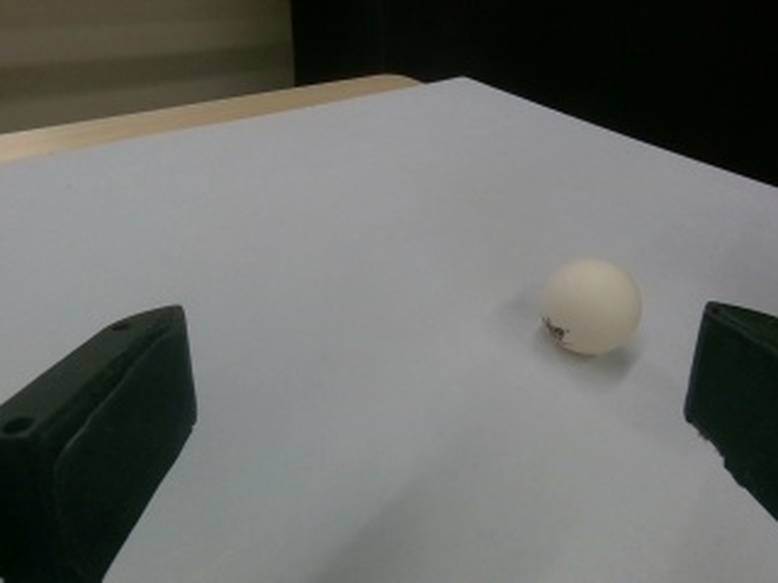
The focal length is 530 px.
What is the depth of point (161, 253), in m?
0.253
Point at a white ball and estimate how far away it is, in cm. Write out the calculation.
Position in the image: (592, 295)
Opposite edges: (545, 307), (640, 307)
Size in pixels = 640 - 545 = 95 px
Real size: about 3.7 cm
Depth = focal length * real size / size in pixels = 530 * 3.7 / 95 = 20.6 cm
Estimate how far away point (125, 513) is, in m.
0.065
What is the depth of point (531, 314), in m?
0.246
